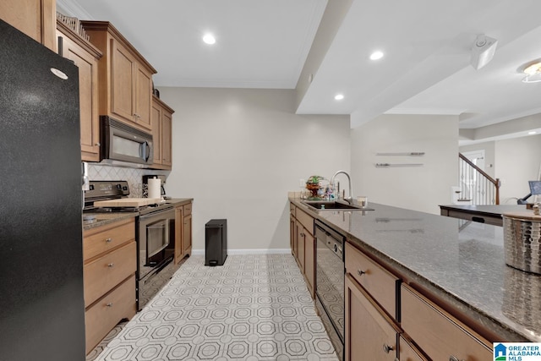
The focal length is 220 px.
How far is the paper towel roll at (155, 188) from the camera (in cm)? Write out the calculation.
Edge pixels: (155, 177), (155, 198)
Physical span ≈ 26.5 cm
Span in the image = 198 - 177 = 21 px
Depth = focal length × physical span / span in the image = 220 × 26.5 / 21 = 277.6 cm
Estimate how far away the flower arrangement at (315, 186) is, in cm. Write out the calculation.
Edge pixels: (314, 175), (314, 197)
Physical span ≈ 30.8 cm
Span in the image = 197 - 175 = 22 px
Depth = focal length × physical span / span in the image = 220 × 30.8 / 22 = 308.0 cm
